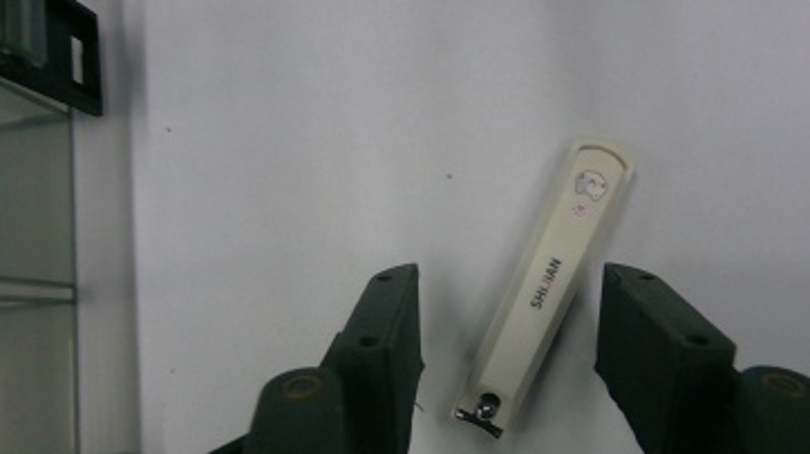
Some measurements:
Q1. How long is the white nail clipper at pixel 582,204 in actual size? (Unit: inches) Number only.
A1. 3

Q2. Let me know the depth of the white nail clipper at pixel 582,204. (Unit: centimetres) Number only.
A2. 11

